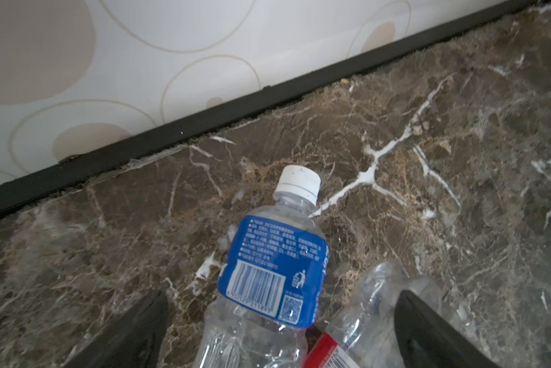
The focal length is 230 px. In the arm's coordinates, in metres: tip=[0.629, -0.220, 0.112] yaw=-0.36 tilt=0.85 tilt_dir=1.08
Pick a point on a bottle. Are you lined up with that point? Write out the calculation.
Bottle: at (257, 318)
Going straight down, the gripper lands at: (269, 295)
Gap right in the picture ≈ -0.007 m
Gap up in the picture ≈ -0.011 m
Picture right, in the arm's axes = (cos(yaw), sin(yaw)) = (cos(-0.36), sin(-0.36)) = (0.936, -0.352)
Picture up, in the arm's axes = (-sin(yaw), cos(yaw)) = (0.352, 0.936)
Move = gap right · picture right + gap up · picture up = -0.007 · (0.936, -0.352) + (-0.011) · (0.352, 0.936) = (-0.010, -0.008) m
Goal = tip + move = (0.629, -0.220) + (-0.010, -0.008) = (0.619, -0.228) m
Length of the move = √((-0.010)² + (-0.008)²) = 0.013 m
Lined up (within 0.02 m)? 0.013 < 0.02, so yes
